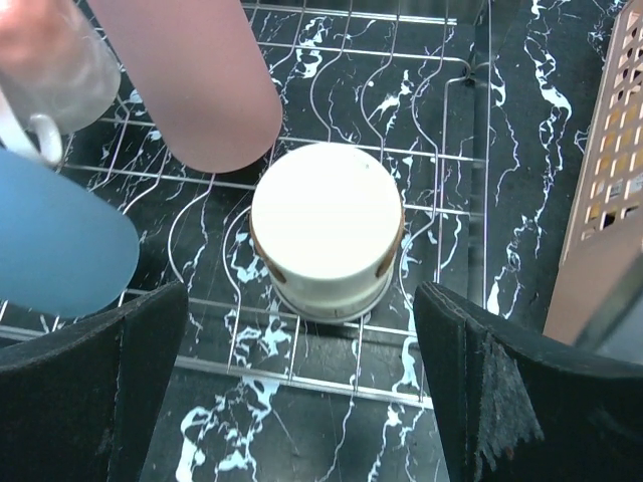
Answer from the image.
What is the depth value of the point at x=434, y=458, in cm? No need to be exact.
26

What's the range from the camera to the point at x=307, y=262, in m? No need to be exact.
0.17

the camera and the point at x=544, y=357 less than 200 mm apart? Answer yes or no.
yes

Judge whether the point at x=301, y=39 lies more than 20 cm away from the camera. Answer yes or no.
yes

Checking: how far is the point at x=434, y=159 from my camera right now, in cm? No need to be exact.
32

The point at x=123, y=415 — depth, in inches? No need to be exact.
4

